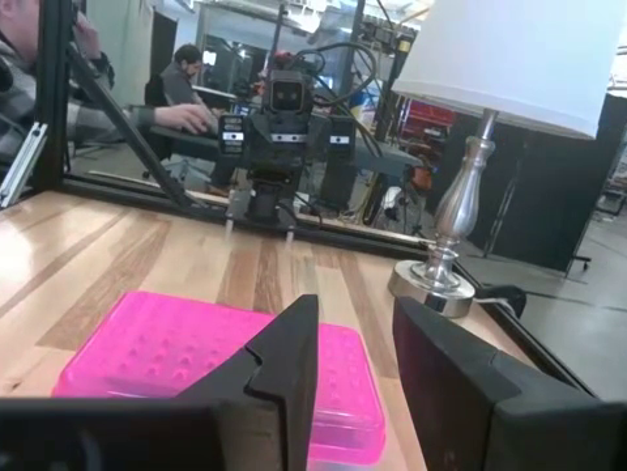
Prompt: How far apart are the jaw tips and the box at (163,339)?
a: 14.4 centimetres b: 23.6 centimetres
Response: b: 23.6 centimetres

